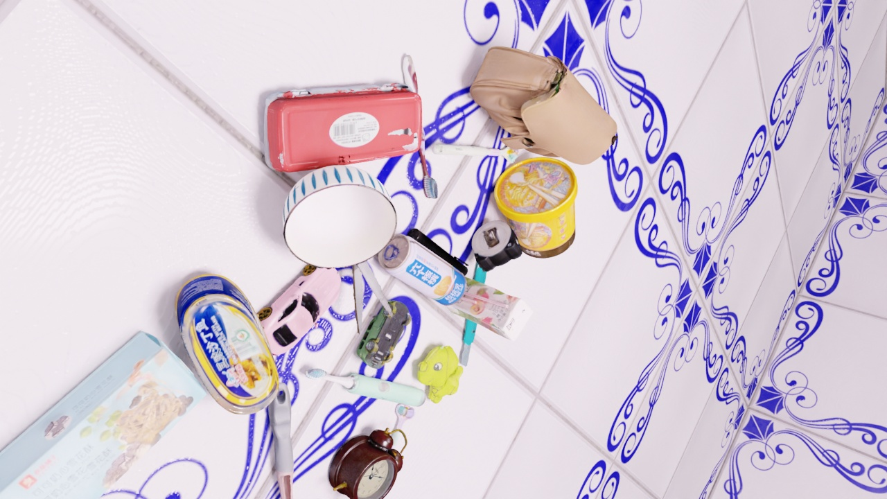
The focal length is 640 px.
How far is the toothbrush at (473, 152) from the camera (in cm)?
86.7
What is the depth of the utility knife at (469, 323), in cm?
97.2
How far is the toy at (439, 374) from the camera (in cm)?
93.6
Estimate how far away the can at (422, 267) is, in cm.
83.3
